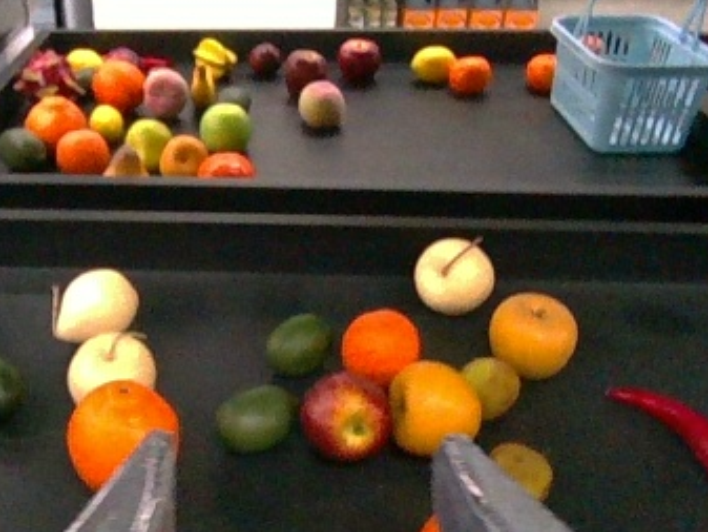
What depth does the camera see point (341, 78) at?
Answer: Roughly 165.5 centimeters
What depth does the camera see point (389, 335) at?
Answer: Roughly 83.6 centimeters
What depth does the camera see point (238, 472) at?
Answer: Roughly 74.1 centimeters
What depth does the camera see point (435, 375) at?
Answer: Roughly 77.4 centimeters
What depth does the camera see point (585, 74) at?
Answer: Roughly 141.7 centimeters
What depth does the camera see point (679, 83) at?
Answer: Roughly 134.1 centimeters
